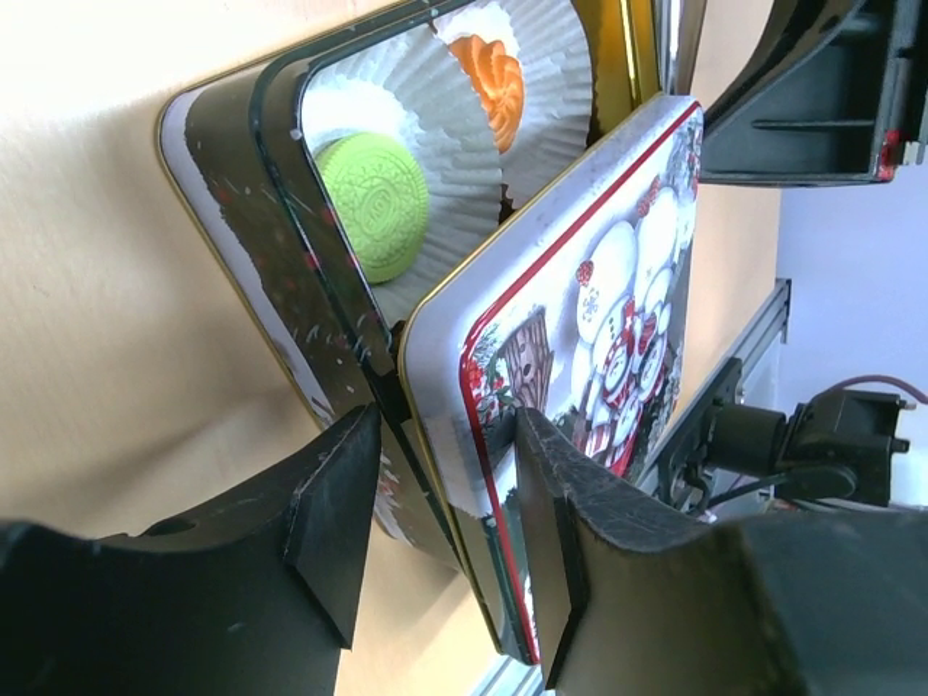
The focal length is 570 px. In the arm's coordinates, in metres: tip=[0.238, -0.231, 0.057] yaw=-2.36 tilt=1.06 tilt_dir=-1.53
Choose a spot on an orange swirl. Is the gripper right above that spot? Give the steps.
Orange swirl: pixel (495, 71)
Spot straight below the gripper: (445, 418)
Offset right in the picture ≈ 0.047 m
Offset up in the picture ≈ 0.098 m
Picture right, in the arm's axes = (cos(yaw), sin(yaw)) = (cos(-2.36), sin(-2.36)) = (-0.710, -0.704)
Picture up, in the arm's axes = (-sin(yaw), cos(yaw)) = (0.704, -0.710)
Move = offset right × picture right + offset up × picture up = 0.047 × (-0.710, -0.704) + 0.098 × (0.704, -0.710) = (0.036, -0.103) m
New position = tip + move = (0.238, -0.231) + (0.036, -0.103) = (0.274, -0.334) m
Length of the move = √(0.036² + (-0.103)²) = 0.109 m
Lined up (within 0.02 m)? 0.109 ≥ 0.02, so no
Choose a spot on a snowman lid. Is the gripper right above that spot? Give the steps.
Snowman lid: pixel (556, 286)
Spot straight below the gripper: (445, 418)
Offset right in the picture ≈ 0.019 m
Offset up in the picture ≈ 0.035 m
Picture right, in the arm's axes = (cos(yaw), sin(yaw)) = (cos(-2.36), sin(-2.36)) = (-0.710, -0.704)
Picture up, in the arm's axes = (-sin(yaw), cos(yaw)) = (0.704, -0.710)
Move = offset right × picture right + offset up × picture up = 0.019 × (-0.710, -0.704) + 0.035 × (0.704, -0.710) = (0.011, -0.038) m
New position = tip + move = (0.238, -0.231) + (0.011, -0.038) = (0.249, -0.269) m
Length of the move = √(0.011² + (-0.038)²) = 0.040 m
Lined up (within 0.02 m)? 0.040 ≥ 0.02, so no
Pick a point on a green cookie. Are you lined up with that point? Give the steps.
Green cookie: pixel (374, 181)
Spot straight below the gripper: (445, 418)
Offset right in the picture ≈ 0.000 m
Offset up in the picture ≈ 0.062 m
Picture right, in the arm's axes = (cos(yaw), sin(yaw)) = (cos(-2.36), sin(-2.36)) = (-0.710, -0.704)
Picture up, in the arm's axes = (-sin(yaw), cos(yaw)) = (0.704, -0.710)
Move = offset right × picture right + offset up × picture up = 0.000 × (-0.710, -0.704) + 0.062 × (0.704, -0.710) = (0.044, -0.044) m
New position = tip + move = (0.238, -0.231) + (0.044, -0.044) = (0.282, -0.275) m
Length of the move = √(0.044² + (-0.044)²) = 0.062 m
Lined up (within 0.02 m)? 0.062 ≥ 0.02, so no
